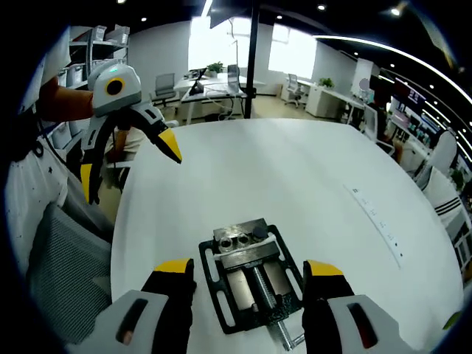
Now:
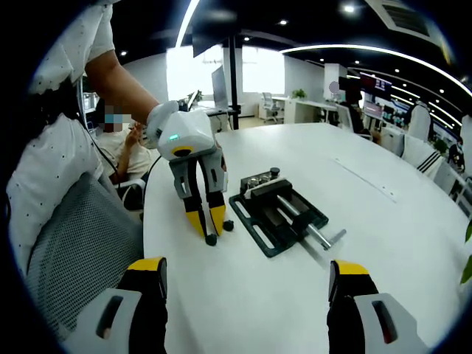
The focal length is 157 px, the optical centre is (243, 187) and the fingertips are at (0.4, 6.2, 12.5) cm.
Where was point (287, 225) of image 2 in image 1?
[252, 312]
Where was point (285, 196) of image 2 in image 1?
[264, 266]
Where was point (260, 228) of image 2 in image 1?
[226, 297]
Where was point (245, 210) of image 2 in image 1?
[215, 266]
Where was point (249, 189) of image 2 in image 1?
[219, 251]
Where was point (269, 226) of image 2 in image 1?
[234, 303]
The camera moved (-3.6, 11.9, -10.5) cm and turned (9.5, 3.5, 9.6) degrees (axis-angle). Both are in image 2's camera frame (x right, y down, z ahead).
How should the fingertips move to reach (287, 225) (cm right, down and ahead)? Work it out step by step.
Match in image 1: (252, 312)
Lens distortion: too large to triangulate
Estimated depth ≈ 23.5 cm
Right of the camera ≈ 7.0 cm
Down from the camera ≈ 6.0 cm
From the fingertips = (right, down, depth) - fingertips = (7.0, 6.0, 23.5) - (0.4, 6.2, 12.5) = (6.6, -0.2, 11.0) cm
Between the fingers? no
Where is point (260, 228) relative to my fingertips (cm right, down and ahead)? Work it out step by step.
Match in image 1: (226, 297)
Lens distortion: too large to triangulate
Estimated depth ≈ 26.1 cm
Right of the camera ≈ 3.0 cm
Down from the camera ≈ 7.1 cm
From the fingertips = (right, down, depth) - fingertips = (3.0, 7.1, 26.1) - (0.4, 6.2, 12.5) = (2.6, 0.9, 13.6) cm
Between the fingers? no
